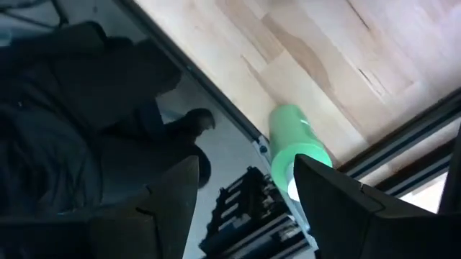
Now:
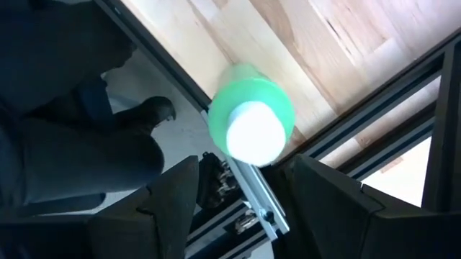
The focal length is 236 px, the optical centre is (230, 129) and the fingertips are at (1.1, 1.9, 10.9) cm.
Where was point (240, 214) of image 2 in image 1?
[285, 225]
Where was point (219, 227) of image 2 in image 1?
[266, 235]
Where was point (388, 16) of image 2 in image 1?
[415, 64]
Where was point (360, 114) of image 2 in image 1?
[392, 144]
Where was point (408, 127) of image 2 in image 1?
[438, 156]
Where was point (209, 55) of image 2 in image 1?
[259, 99]
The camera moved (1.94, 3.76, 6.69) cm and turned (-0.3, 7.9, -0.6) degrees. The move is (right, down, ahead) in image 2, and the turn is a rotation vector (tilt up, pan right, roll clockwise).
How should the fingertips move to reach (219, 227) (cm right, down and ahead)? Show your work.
Same point in image 1: (266, 235)
Lens distortion: small, but the shift is too small to rely on once the turn is undone
Estimated depth ≈ 31.1 cm
Right of the camera ≈ -1.4 cm
Down from the camera ≈ 13.1 cm
From the fingertips = (right, down, depth) − fingertips = (-1.4, 13.1, 31.1) − (1.1, 1.9, 10.9) = (-2.5, 11.2, 20.2) cm
Between the fingers? no
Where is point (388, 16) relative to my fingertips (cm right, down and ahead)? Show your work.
Same point in image 1: (415, 64)
Lens distortion: small
Corrected for the turn = (415, 64) rotated by (0.3, -7.9, 0.6) degrees = (368, 70)
Parallax in y = 70 − 16 = 54 px
Pixels from centre = 70 − 129 = -59 px
Depth = (focal length × move down − pixels from centre × move ahead) / parallax = (236 × 3.76 − (-59) × 6.69) / 54 = (887.36 − (-394.71)) / 54 = 1282.07 / 54 = 23.7 cm
Right of the camera ≈ 16.2 cm
Down from the camera ≈ -11.6 cm
From the fingertips = (right, down, depth) − fingertips = (16.2, -11.6, 23.7) − (1.1, 1.9, 10.9) = (15.1, -13.5, 12.8) cm
Between the fingers? no
